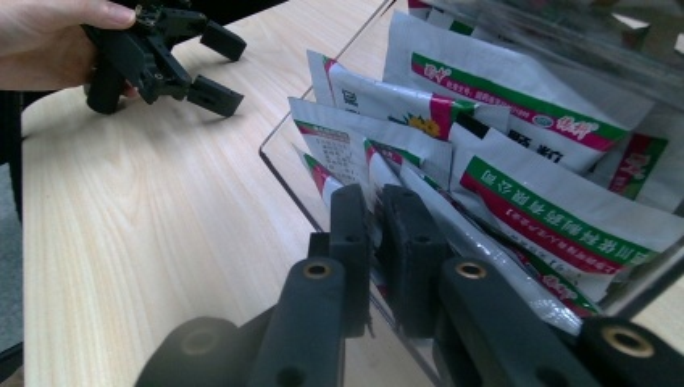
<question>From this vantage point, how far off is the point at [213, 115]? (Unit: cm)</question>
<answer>The point at [213, 115] sits about 31 centimetres away.</answer>
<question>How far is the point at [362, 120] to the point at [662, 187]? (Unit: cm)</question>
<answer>Estimated: 9 centimetres.</answer>
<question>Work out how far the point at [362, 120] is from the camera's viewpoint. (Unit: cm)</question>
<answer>12 centimetres, roughly.</answer>
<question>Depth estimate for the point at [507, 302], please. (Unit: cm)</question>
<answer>Depth: 6 centimetres.</answer>
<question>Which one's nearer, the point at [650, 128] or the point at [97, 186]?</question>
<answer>The point at [650, 128].</answer>
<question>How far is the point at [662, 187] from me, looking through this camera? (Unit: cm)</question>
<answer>Close to 9 centimetres.</answer>
